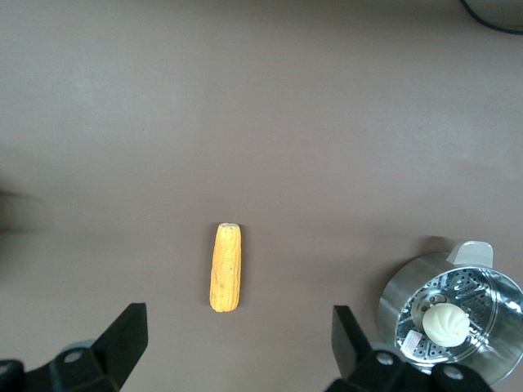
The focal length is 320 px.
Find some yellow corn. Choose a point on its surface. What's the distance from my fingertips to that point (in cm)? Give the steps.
Where the fingertips would meet: pixel (242, 312), depth: about 16.4 cm
Yellow corn: pixel (224, 297), depth: about 53.4 cm
Forward = object depth - fingertip depth = 53.4 - 16.4 = 37.0 cm
Right of the fingertips: about -5.5 cm
Down from the fingertips: about 11.0 cm
Total distance = sqrt(forward^2 + right^2 + down^2) = sqrt(37.0^2 + (-5.5)^2 + 11.0^2) = 39.0 cm
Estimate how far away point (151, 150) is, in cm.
53.2
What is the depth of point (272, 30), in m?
0.511
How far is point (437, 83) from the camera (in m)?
0.536
